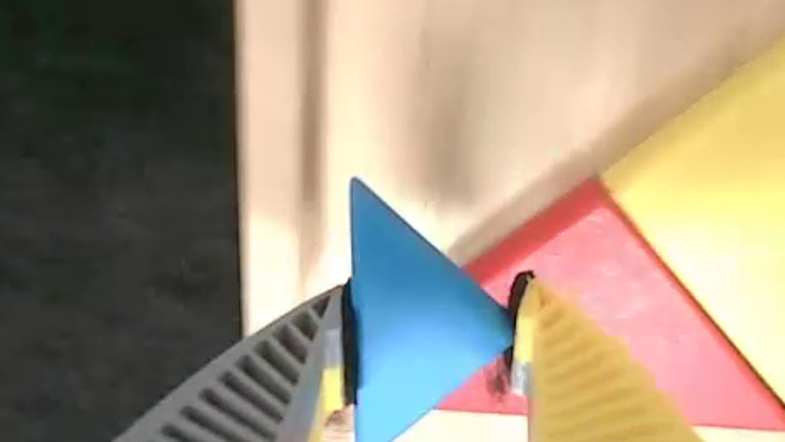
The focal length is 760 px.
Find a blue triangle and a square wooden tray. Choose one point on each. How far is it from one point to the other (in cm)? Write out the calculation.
Blue triangle: at (410, 325), depth ≈ 11.4 cm
Square wooden tray: at (446, 51), depth ≈ 12.6 cm
Difference in the image plane ≈ 4.4 cm
Depth difference = 12.6 - 11.4 = 1.2 cm
Straight-line distance = √(difference in the image plane² + depth difference²) = √(4.4² + 1.2²) = 4.6 cm
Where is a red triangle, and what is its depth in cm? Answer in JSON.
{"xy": [624, 311], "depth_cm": 14.3}
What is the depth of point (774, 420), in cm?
15.5
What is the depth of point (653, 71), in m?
0.127
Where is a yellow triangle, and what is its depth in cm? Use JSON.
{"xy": [784, 185], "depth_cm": 13.3}
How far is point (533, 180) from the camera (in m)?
0.135
